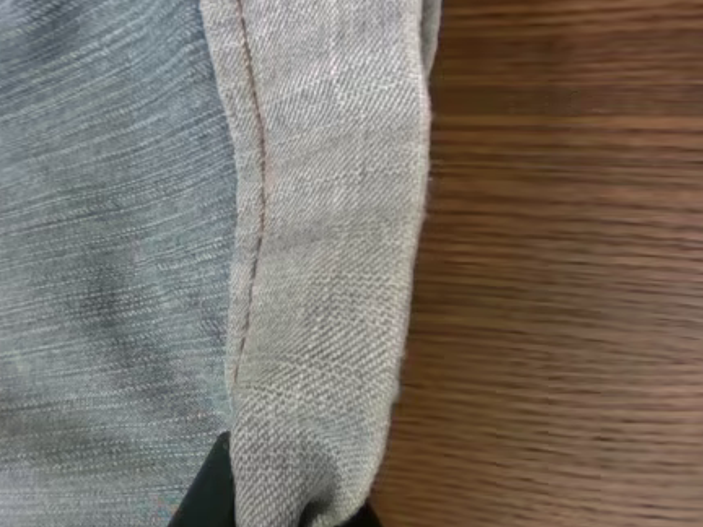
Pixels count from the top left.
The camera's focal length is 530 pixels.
The distance between the lens and the surface at (243, 308) is 108 mm.
From the lens, the surface at (124, 78) is about 111 mm away.
The distance separating the surface at (243, 308) and the surface at (694, 207) is roughly 87 mm.
